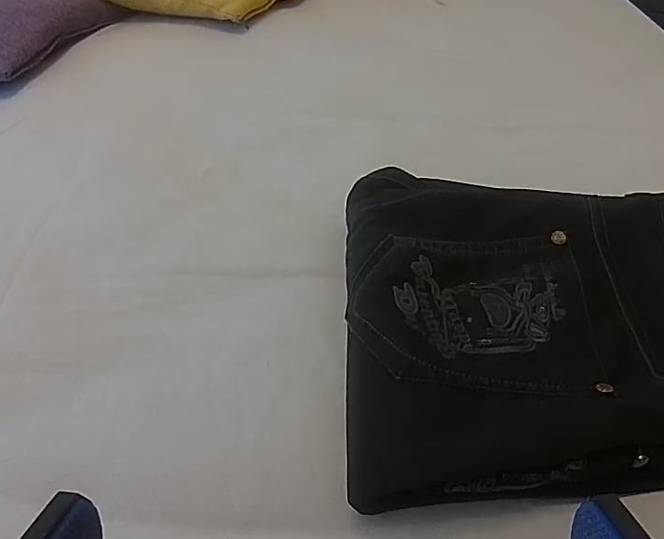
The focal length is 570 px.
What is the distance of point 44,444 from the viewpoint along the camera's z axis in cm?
26.7

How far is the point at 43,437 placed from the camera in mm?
271

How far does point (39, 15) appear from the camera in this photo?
768 mm

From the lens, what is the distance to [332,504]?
236 mm

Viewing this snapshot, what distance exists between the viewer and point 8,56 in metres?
0.703

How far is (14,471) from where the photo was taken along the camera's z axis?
0.252 m

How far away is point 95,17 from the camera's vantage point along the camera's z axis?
0.885 meters

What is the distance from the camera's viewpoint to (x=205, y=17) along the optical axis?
2.795ft
